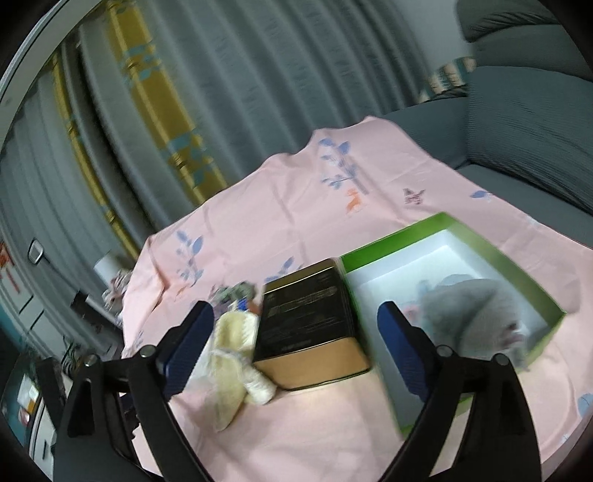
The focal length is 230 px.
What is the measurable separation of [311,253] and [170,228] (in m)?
0.550

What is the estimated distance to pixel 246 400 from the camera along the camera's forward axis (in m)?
0.264

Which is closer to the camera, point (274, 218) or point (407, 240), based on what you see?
point (407, 240)

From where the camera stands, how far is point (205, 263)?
0.706 meters

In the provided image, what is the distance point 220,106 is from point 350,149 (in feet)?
2.322

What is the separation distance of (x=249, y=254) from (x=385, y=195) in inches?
16.29

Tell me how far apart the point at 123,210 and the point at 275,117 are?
94.7 cm

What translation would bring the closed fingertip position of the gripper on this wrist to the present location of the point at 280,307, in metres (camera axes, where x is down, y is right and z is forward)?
(0.047, -0.023, 0.154)

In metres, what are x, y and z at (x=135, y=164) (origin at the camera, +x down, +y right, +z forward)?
(-0.411, -0.855, 0.927)

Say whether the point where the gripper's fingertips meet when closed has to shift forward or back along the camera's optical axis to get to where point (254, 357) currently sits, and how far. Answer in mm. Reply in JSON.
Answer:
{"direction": "forward", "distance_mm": 105}

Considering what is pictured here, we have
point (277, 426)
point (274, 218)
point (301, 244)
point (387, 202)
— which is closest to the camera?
point (277, 426)

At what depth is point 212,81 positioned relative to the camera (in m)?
0.835

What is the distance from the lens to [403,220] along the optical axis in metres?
0.472

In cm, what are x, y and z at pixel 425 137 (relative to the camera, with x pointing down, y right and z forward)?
(-34.8, 42.3, 61.2)

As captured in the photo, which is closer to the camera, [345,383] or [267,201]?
[345,383]

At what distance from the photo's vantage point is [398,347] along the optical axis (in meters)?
0.085

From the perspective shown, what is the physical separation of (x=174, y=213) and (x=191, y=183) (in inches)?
8.44

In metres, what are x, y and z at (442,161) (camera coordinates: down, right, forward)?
(-0.267, 0.480, 0.608)

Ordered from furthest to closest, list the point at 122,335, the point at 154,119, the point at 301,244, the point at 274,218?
the point at 122,335 > the point at 154,119 > the point at 274,218 > the point at 301,244

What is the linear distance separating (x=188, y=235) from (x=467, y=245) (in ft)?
2.502

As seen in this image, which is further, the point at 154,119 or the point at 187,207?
the point at 187,207

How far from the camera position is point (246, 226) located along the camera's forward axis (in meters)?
0.678

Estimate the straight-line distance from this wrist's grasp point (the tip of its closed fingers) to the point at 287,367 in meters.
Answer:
0.148

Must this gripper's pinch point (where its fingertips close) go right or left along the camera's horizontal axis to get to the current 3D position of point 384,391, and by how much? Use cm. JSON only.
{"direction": "right", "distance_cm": 9.8}

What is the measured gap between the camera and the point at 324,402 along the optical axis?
0.231 metres

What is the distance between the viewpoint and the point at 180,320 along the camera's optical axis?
543 mm

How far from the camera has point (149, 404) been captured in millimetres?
43
